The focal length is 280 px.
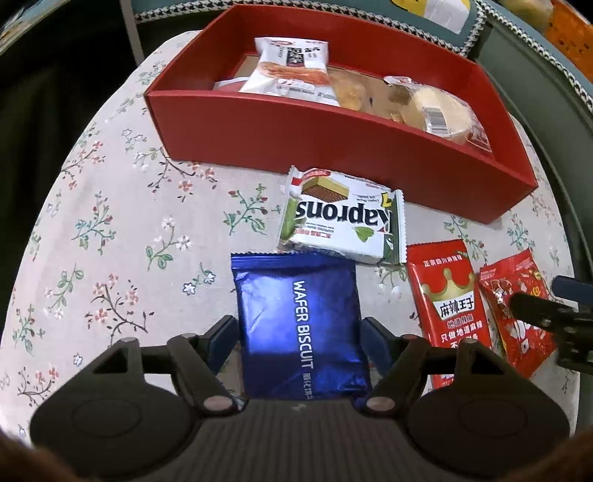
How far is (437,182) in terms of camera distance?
0.561ft

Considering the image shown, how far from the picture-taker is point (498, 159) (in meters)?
0.186

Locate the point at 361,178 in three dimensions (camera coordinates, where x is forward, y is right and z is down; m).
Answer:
(0.184, 0.044, -0.055)

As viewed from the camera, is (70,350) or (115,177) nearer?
(70,350)

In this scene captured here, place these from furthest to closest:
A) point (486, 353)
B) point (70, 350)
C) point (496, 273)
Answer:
point (496, 273) > point (70, 350) > point (486, 353)

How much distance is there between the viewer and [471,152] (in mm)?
140

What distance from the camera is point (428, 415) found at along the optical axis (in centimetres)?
5.1

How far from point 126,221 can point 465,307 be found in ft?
0.821

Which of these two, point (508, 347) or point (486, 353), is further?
point (508, 347)

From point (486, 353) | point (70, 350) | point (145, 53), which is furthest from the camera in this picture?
point (145, 53)

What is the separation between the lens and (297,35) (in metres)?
0.227

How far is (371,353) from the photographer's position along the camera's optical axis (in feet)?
0.406

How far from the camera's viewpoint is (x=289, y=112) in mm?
140

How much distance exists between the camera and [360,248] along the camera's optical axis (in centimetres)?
16.6

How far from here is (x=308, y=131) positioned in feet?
0.501

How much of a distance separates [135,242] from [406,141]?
0.617ft

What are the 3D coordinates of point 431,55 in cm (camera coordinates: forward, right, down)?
(21.5, 14.5, -22.0)

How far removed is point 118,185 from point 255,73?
0.136m

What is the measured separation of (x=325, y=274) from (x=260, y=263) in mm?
38

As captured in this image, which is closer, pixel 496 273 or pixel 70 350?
pixel 70 350

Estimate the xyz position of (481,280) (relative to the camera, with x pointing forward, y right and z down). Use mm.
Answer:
(175, 138, 18)

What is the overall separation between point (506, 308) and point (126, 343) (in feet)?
0.755

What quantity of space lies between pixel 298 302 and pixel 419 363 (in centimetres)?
8.4
